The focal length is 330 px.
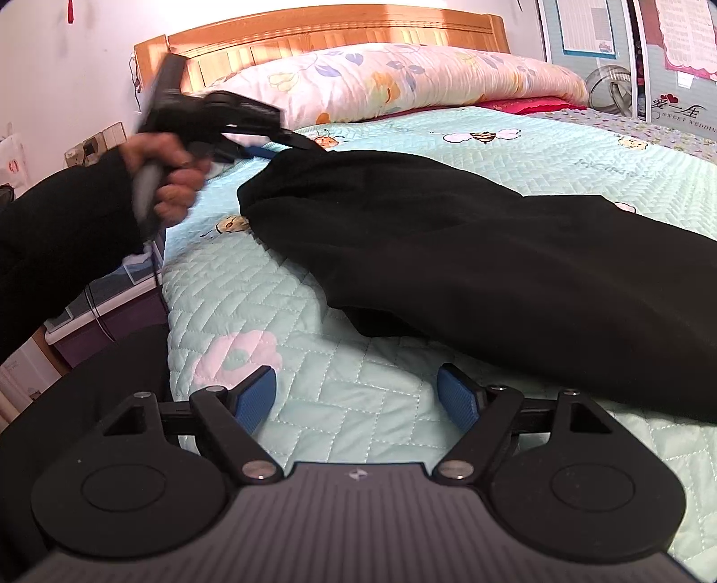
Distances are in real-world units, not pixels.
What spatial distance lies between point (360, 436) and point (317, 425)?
2.0cm

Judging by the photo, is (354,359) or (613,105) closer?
(354,359)

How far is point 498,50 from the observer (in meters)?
1.29

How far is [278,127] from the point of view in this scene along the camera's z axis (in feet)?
0.97

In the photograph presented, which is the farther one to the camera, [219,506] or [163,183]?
[163,183]

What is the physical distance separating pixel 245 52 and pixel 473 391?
1179 millimetres

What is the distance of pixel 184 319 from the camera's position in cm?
20.0

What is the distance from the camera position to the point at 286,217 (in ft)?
0.81

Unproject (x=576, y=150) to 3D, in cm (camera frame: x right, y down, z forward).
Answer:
(37.0, -24.4, 44.7)

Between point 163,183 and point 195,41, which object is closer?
point 163,183

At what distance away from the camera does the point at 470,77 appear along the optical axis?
2.643 ft

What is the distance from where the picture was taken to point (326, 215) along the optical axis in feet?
0.75

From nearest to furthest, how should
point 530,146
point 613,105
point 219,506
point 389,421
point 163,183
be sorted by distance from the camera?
point 219,506 → point 389,421 → point 163,183 → point 530,146 → point 613,105

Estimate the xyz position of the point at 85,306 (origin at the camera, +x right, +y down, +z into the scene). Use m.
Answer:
(-0.802, 0.037, 0.731)

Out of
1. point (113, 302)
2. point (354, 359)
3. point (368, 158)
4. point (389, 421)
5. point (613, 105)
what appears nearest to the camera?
point (389, 421)

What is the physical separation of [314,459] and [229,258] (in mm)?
213

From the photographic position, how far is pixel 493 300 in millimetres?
133

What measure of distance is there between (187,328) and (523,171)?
0.42 metres

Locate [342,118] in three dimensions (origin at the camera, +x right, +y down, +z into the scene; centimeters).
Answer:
(-4.1, -40.2, 69.4)

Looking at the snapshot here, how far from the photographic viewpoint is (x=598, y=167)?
1.217 ft

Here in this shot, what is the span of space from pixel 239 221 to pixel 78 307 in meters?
0.78

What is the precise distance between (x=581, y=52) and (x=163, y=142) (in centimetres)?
256.3

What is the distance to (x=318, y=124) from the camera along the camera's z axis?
0.67 meters
